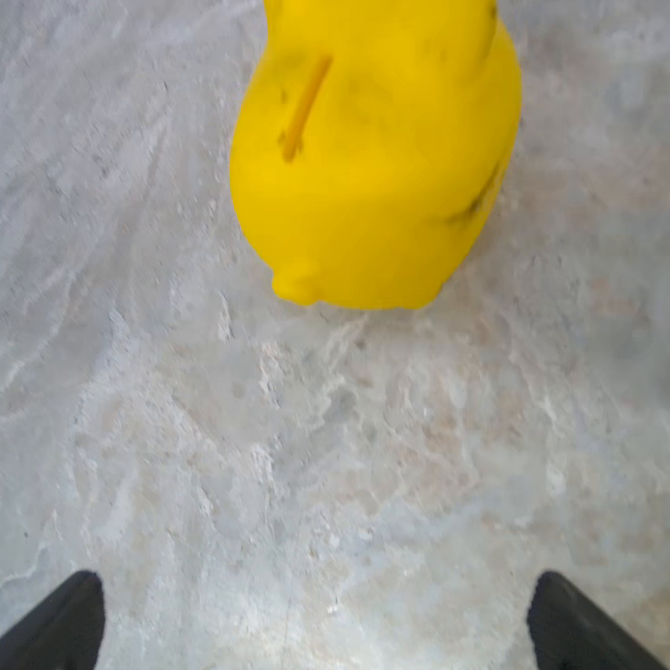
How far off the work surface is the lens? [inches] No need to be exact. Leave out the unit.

9

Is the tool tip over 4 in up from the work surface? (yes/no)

Yes.

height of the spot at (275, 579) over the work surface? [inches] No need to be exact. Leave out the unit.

0

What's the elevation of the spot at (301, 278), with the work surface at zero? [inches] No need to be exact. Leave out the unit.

3

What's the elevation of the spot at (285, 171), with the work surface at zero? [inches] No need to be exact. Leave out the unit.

4

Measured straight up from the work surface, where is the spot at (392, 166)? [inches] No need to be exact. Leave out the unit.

4

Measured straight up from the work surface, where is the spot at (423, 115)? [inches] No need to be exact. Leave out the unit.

4

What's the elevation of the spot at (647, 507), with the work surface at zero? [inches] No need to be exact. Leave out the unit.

0

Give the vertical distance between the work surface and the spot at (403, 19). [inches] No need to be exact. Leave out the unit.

4

